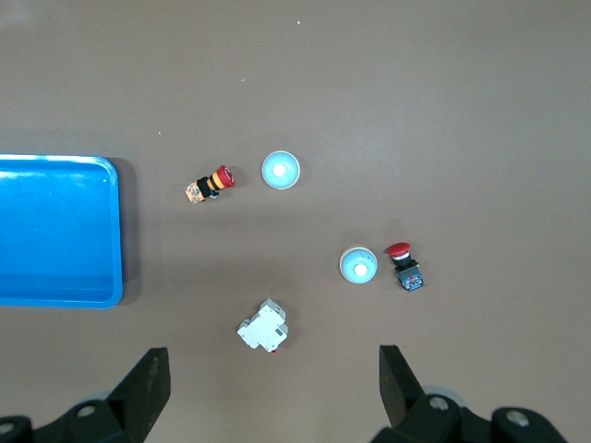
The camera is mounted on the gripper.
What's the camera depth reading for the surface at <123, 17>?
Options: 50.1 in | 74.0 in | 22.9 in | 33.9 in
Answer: 22.9 in
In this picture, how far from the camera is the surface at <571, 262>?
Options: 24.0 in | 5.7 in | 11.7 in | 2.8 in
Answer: 24.0 in
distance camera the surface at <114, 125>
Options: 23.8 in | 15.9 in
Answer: 23.8 in
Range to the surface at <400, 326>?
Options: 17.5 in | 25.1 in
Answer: 25.1 in
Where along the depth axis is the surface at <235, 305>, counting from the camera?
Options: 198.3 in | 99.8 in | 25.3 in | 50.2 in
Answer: 25.3 in
